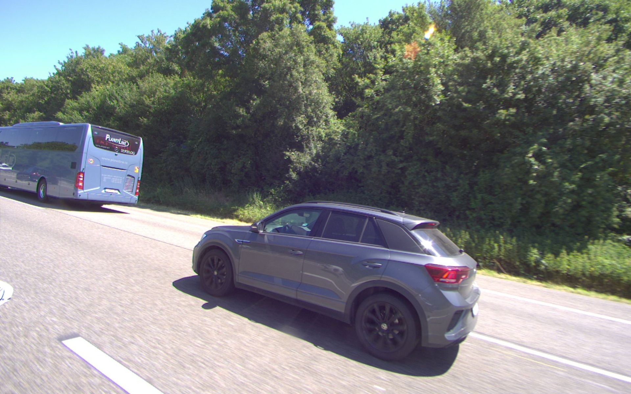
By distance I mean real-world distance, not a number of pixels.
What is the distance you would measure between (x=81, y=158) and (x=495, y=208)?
16.9 meters

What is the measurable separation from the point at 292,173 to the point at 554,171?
1407cm

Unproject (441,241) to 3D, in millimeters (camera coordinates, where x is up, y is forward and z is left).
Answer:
(-353, 3331, -1278)

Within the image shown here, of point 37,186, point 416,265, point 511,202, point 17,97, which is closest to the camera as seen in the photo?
point 416,265

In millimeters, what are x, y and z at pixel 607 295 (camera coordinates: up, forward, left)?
(-2549, 9575, -8566)

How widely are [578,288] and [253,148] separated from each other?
18615 millimetres

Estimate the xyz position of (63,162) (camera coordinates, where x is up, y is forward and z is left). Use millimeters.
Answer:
(1754, 13474, 10542)

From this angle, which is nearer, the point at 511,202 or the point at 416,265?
the point at 416,265

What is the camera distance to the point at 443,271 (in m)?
3.16

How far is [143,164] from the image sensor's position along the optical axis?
13.7 metres

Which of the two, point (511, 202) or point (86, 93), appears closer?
point (511, 202)

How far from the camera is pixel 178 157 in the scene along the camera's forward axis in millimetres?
25659

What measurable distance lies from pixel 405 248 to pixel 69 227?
30.9 ft

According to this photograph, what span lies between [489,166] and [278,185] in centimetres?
1277

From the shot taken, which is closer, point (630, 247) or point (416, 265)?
point (416, 265)

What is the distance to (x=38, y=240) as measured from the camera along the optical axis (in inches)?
265

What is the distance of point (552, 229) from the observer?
12.7m

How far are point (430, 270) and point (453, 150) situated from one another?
46.1ft

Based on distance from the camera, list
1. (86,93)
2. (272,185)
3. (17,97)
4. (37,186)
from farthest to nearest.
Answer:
(17,97) > (86,93) > (272,185) > (37,186)

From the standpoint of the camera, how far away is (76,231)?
27.3 feet

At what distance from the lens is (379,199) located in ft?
57.4

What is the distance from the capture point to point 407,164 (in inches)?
647

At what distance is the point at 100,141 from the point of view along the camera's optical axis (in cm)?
1217
